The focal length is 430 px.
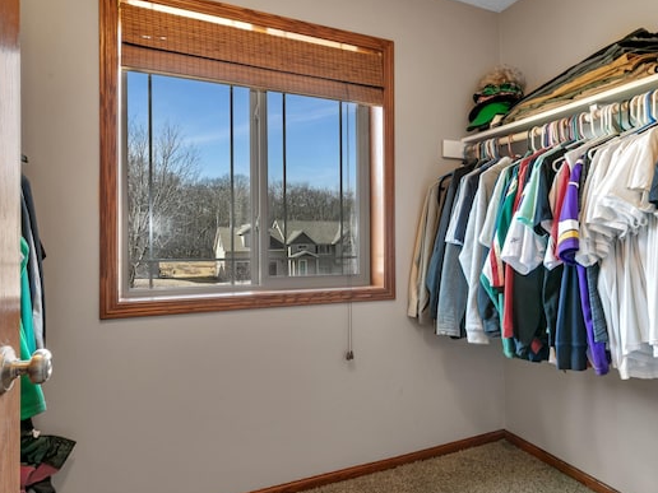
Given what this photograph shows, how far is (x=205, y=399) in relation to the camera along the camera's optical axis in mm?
1780

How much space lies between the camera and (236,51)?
6.00 ft

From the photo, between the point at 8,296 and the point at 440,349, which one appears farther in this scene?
the point at 440,349

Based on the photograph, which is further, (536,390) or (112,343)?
(536,390)

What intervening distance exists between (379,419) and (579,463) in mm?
946

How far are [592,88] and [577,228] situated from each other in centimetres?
72

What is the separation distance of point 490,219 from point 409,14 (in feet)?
3.93

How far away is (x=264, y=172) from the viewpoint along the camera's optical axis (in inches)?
79.8

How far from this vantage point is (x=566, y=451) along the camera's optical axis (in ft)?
7.02

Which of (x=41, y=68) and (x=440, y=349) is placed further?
(x=440, y=349)

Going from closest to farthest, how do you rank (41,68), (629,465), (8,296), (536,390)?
(8,296) < (41,68) < (629,465) < (536,390)

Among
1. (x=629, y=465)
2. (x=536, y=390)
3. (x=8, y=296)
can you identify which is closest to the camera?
(x=8, y=296)

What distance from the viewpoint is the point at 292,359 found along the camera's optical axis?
76.6 inches

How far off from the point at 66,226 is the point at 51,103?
1.49 feet

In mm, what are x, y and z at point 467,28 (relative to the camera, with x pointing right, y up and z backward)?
(754, 1195, -2372)

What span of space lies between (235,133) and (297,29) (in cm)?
55

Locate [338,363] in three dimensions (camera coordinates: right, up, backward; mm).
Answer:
(42, -557, -2042)

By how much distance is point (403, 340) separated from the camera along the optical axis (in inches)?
86.2

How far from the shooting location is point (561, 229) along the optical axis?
142 cm

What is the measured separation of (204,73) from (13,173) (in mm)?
1217

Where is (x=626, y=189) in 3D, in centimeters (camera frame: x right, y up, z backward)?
(88, 17, -131)

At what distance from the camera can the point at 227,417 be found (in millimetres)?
1820

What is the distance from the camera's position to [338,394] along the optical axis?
2.04m
